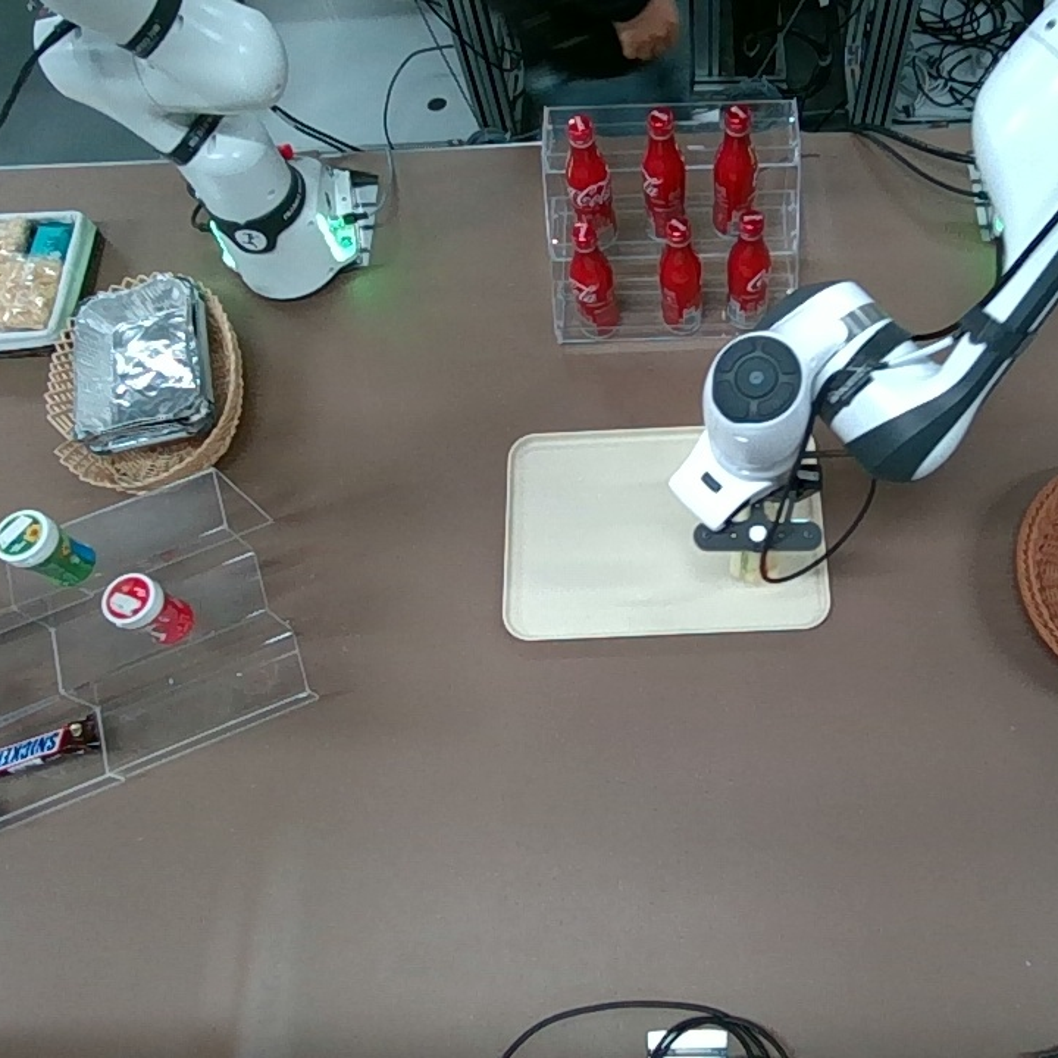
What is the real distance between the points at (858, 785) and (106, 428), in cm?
95.7
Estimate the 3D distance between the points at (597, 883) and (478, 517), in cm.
44.4
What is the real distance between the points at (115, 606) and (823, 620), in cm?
73.3
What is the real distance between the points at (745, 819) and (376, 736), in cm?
41.4
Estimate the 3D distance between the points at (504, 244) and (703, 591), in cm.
56.9
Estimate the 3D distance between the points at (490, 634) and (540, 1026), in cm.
41.1
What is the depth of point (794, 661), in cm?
108.3
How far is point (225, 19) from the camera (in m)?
0.943
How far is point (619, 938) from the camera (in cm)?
98.2
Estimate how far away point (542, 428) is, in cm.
120.6
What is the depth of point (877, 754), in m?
1.038
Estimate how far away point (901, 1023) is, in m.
0.941
